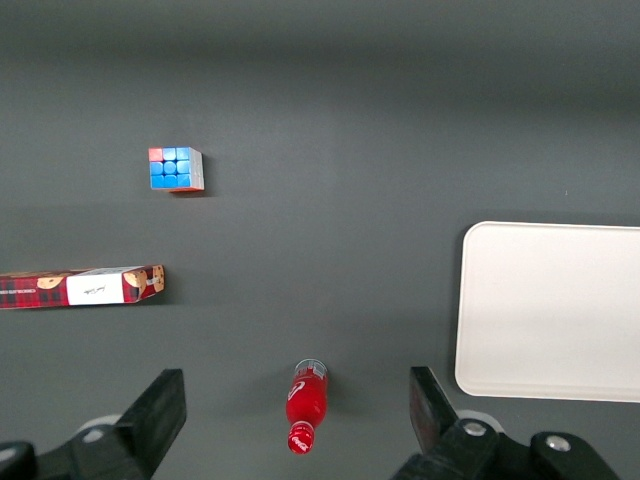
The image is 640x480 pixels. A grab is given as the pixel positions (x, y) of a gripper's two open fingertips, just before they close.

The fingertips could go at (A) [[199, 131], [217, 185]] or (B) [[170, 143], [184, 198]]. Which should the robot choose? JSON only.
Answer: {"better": "B", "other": "slips"}

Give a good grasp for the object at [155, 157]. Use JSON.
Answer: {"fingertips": [[172, 197], [183, 144]]}

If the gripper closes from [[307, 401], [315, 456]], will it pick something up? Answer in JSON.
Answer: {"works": true}

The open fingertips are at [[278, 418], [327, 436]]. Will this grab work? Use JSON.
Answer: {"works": true}

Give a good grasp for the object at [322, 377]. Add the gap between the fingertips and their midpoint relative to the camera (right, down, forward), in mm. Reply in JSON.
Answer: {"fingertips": [[271, 423], [333, 426]], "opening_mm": 68, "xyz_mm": [-22, 198, 426]}

